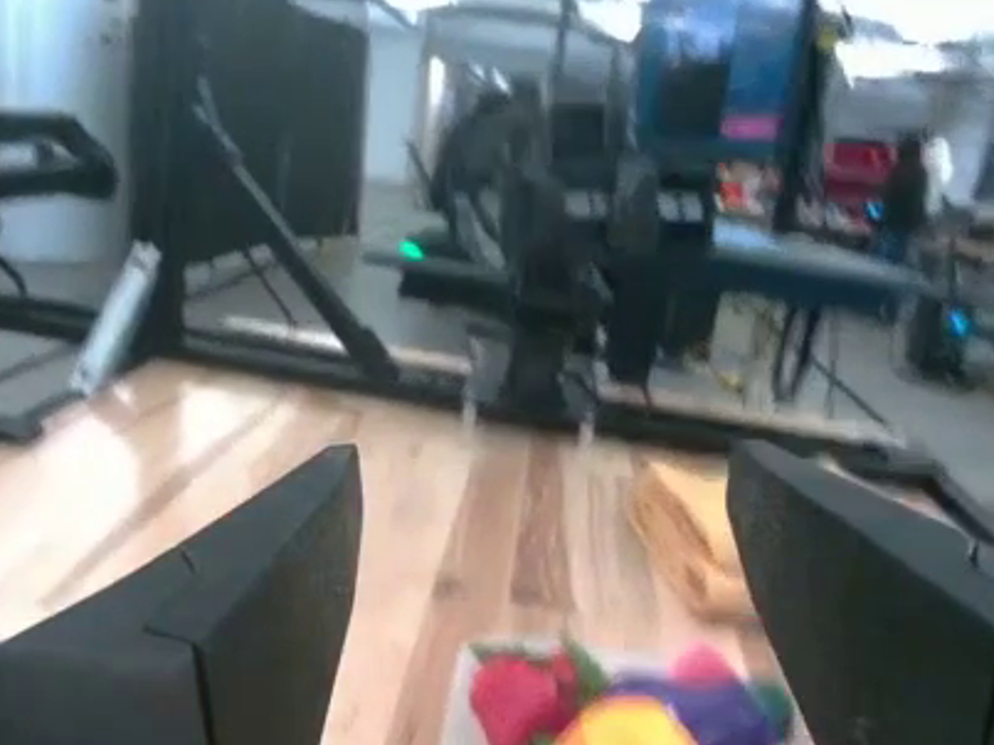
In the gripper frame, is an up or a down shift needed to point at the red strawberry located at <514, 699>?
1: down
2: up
1
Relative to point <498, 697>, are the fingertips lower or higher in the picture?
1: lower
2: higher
2
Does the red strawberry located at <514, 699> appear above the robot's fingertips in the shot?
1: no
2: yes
1
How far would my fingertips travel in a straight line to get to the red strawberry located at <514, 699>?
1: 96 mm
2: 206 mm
2
